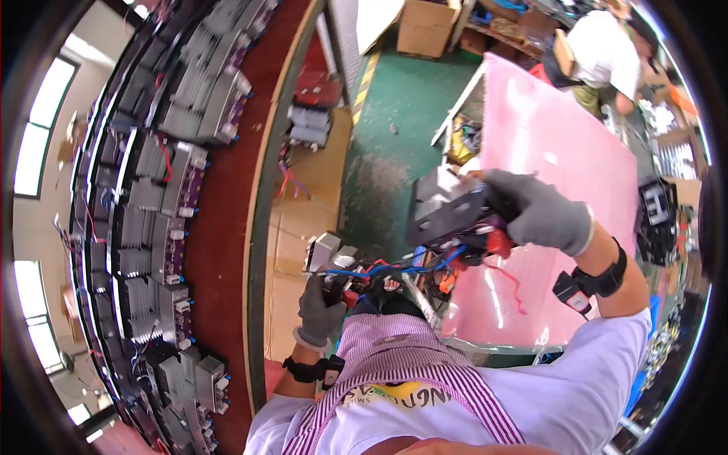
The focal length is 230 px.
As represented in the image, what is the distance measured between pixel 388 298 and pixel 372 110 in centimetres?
106.0

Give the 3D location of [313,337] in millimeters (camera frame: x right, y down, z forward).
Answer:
(-79, 182, 338)

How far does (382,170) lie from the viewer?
4.142ft

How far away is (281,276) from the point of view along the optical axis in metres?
0.695

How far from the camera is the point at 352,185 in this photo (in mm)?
1256

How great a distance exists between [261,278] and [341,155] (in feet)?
1.568

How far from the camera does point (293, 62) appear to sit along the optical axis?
30.9cm

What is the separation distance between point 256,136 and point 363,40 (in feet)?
5.023

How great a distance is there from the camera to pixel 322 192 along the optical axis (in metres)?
0.675

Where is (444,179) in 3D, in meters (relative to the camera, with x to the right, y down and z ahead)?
(0.098, -0.053, 0.261)

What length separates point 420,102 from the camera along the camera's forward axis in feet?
4.031

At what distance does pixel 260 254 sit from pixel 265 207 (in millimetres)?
69

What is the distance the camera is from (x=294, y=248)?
0.689m

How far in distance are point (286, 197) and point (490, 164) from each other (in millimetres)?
566

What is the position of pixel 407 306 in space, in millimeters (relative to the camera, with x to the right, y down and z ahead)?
(216, 390, 1047)

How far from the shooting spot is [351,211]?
4.096 feet

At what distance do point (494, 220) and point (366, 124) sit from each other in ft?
3.983

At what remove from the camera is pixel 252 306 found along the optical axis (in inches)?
12.15
